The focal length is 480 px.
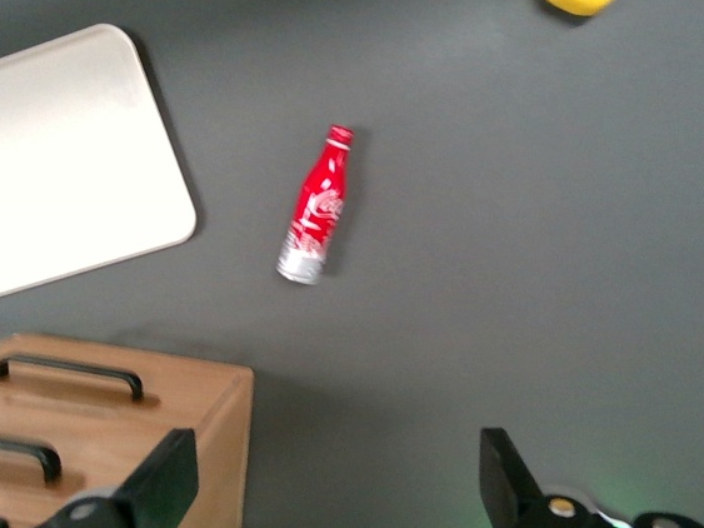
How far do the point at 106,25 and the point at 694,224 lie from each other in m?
0.745

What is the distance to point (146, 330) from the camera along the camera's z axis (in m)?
0.652

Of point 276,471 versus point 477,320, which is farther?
point 276,471

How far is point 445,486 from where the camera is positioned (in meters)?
0.669

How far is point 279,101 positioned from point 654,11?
0.437 m

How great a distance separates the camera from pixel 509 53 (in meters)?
0.551

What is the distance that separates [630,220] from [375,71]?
0.357 m

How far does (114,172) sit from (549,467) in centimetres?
69.6

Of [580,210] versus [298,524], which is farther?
[298,524]

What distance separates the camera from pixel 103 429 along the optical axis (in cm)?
47.5

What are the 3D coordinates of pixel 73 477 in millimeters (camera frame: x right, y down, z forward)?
(-235, 180, 405)

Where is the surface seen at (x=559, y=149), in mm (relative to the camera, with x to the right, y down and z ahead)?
(247, -136, 568)

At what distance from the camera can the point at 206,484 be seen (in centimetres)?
50.3

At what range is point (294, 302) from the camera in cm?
63.0

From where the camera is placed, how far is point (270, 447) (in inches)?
26.59

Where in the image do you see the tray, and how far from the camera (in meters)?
(6, 258), 0.644 meters

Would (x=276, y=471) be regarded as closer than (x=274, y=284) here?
No

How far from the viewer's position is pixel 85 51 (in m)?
0.581
